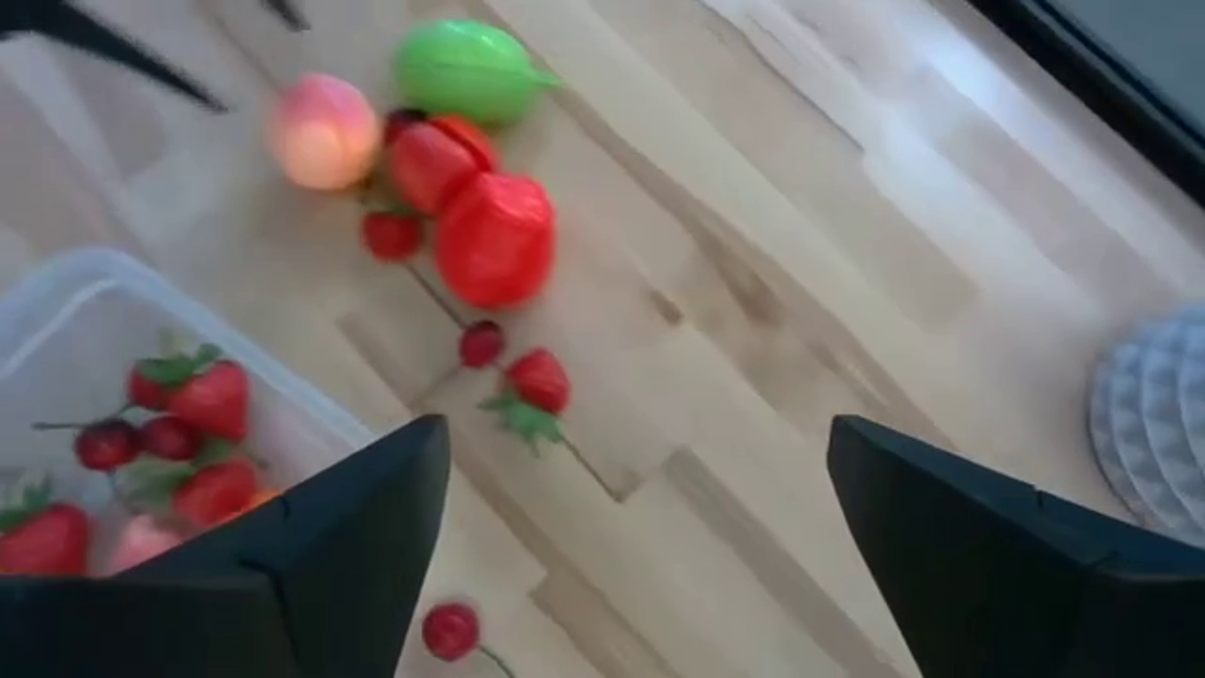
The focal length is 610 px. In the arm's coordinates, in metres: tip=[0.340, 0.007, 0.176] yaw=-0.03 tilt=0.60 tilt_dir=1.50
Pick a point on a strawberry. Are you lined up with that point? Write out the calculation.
Strawberry: pixel (208, 403)
Going straight down, the gripper lands at: (611, 470)
Gap right in the image ≈ -0.173 m
Gap up in the image ≈ 0.025 m
Image right, in the arm's axes = (cos(yaw), sin(yaw)) = (cos(-0.03), sin(-0.03)) = (1.000, -0.030)
Image up, in the arm's axes = (-sin(yaw), cos(yaw)) = (0.030, 1.000)
Move = gap right · image right + gap up · image up = -0.173 · (1.000, -0.030) + 0.025 · (0.030, 1.000) = (-0.172, 0.030) m
Target = tip + move = (0.340, 0.007) + (-0.172, 0.030) = (0.168, 0.037) m
Length of the move = √((-0.172)² + 0.030²) = 0.175 m
Lined up (within 0.02 m)? 0.175 ≥ 0.02, so no
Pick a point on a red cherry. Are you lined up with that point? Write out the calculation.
Red cherry: pixel (449, 622)
Going straight down, the gripper lands at: (611, 470)
Gap right in the image ≈ -0.069 m
Gap up in the image ≈ -0.064 m
Image right, in the arm's axes = (cos(yaw), sin(yaw)) = (cos(-0.03), sin(-0.03)) = (1.000, -0.030)
Image up, in the arm's axes = (-sin(yaw), cos(yaw)) = (0.030, 1.000)
Move = gap right · image right + gap up · image up = -0.069 · (1.000, -0.030) + (-0.064) · (0.030, 1.000) = (-0.071, -0.062) m
Target = tip + move = (0.340, 0.007) + (-0.071, -0.062) = (0.269, -0.055) m
Length of the move = √((-0.071)² + (-0.062)²) = 0.094 m
Lined up (within 0.02 m)? 0.094 ≥ 0.02, so no
